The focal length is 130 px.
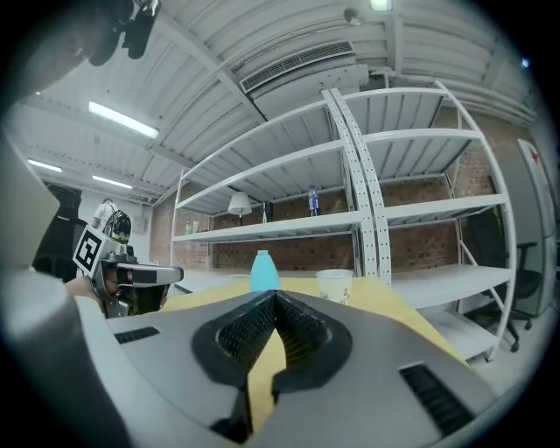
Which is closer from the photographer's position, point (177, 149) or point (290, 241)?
point (290, 241)

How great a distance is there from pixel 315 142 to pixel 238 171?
3.188ft

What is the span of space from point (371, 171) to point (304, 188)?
0.737m

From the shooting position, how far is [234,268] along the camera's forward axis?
5.545 feet

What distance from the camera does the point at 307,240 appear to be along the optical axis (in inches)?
50.66

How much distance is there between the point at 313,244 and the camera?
4.106 feet

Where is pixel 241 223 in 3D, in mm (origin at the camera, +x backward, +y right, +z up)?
(-1137, -312, 9)

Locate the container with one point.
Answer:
(263,269)

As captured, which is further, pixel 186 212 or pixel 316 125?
pixel 186 212

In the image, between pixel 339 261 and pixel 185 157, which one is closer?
pixel 339 261

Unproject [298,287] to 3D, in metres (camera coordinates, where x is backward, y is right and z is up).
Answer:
(-0.452, 0.078, -0.229)

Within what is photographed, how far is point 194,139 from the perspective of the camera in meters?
1.997

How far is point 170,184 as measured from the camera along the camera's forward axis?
335.8cm

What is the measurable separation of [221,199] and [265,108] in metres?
1.261

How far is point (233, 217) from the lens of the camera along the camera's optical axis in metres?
1.821

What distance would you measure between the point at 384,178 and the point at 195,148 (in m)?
3.131

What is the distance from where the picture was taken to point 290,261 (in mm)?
1342

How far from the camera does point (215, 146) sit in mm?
2268
